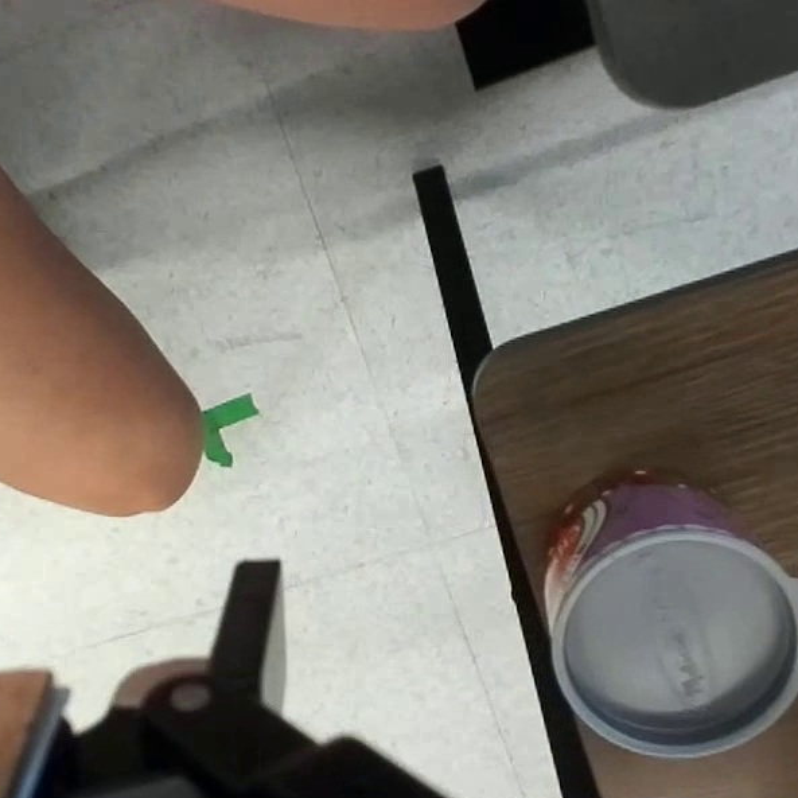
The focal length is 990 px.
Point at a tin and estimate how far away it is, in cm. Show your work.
Pixel: (682, 647)
Opposite edges: (552, 668), (782, 568)
Span in pixels = √((782 − 552)² + (668 − 568)²) = 251 px
True span ≈ 5.9 cm
Depth = focal length × true span ÷ span in pixels = 990 × 5.9 ÷ 251 = 23.3 cm
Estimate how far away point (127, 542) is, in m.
1.091
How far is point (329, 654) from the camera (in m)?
1.102
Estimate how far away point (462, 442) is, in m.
0.999
